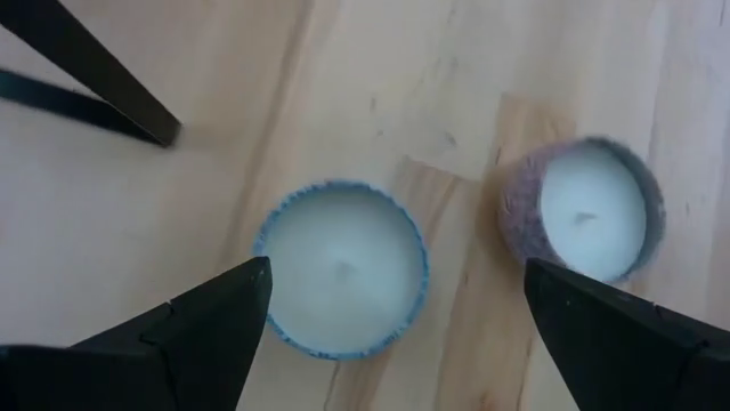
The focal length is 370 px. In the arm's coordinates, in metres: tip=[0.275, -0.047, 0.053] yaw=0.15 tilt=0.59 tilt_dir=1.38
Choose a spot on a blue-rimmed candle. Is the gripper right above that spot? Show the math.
Blue-rimmed candle: at (340, 268)
Spot straight below the gripper: (385, 275)
Error right in the picture ~ -0.016 m
Error up in the picture ~ 0.002 m
Picture right, in the arm's axes = (cos(yaw), sin(yaw)) = (cos(0.15), sin(0.15)) = (0.989, 0.149)
Picture up, in the arm's axes = (-sin(yaw), cos(yaw)) = (-0.149, 0.989)
Move = error right * picture right + error up * picture up = -0.016 * (0.989, 0.149) + 0.002 * (-0.149, 0.989) = (-0.016, 0.000) m
Target = tip + move = (0.275, -0.047) + (-0.016, 0.000) = (0.259, -0.047) m
Distance to move = sqrt((-0.016)**2 + 0.000**2) = 0.016 m
Lined up (within 0.02 m)? 0.016 < 0.02, so yes
